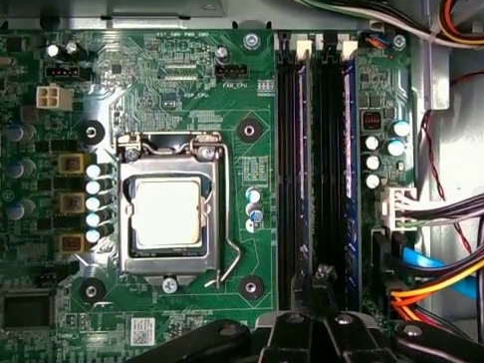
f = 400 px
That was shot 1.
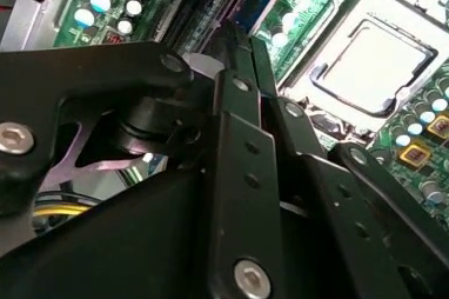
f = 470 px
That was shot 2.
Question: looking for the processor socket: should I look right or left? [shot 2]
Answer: right

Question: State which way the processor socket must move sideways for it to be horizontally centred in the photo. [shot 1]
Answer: right

